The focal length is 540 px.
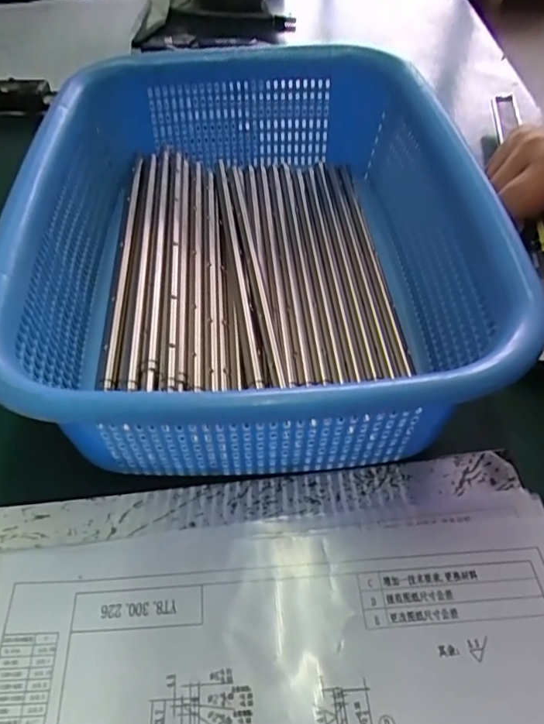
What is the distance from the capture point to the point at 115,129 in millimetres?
359

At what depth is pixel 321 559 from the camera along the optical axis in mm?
197

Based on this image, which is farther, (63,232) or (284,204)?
(284,204)

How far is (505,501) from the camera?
21.3cm

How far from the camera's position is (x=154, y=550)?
0.200 m

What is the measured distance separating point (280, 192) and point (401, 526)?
240 millimetres

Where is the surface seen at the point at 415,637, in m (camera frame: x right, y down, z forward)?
(0.050, 0.095, 0.179)

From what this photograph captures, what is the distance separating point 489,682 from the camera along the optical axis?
0.168 m

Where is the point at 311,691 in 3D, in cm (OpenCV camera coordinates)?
(1.3, 10.9, 16.7)

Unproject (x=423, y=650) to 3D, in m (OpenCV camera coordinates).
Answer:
(0.051, 0.098, 0.176)

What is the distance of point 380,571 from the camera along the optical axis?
0.193 meters

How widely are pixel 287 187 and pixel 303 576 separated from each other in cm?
25.9

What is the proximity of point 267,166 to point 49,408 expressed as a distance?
278 mm

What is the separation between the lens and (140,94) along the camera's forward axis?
359mm

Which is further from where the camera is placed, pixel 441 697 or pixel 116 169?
pixel 116 169

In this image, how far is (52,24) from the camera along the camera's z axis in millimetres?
551

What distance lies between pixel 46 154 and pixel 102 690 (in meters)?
0.242

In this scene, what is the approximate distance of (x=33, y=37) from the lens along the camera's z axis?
554 millimetres

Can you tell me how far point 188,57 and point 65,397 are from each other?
27.6cm

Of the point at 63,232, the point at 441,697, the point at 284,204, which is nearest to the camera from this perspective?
the point at 441,697

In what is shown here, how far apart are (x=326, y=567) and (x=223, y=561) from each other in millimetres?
39

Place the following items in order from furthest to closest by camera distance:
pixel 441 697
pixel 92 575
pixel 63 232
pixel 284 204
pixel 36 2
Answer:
pixel 36 2, pixel 284 204, pixel 63 232, pixel 92 575, pixel 441 697

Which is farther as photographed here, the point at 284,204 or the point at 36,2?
the point at 36,2
